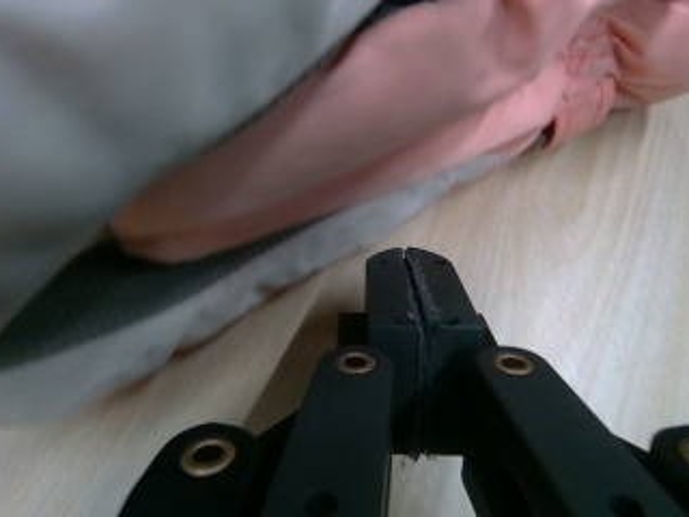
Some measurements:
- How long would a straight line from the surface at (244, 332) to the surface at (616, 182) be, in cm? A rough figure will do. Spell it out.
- twelve centimetres
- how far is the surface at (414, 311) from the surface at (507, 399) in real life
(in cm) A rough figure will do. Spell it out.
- two centimetres
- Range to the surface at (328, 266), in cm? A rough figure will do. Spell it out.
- eleven centimetres
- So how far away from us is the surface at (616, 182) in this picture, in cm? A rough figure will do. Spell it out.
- fourteen centimetres
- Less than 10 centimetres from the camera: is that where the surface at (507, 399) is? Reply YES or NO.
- YES
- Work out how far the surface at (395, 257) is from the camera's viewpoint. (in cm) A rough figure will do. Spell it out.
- ten centimetres
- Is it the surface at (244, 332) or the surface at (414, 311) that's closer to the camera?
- the surface at (414, 311)
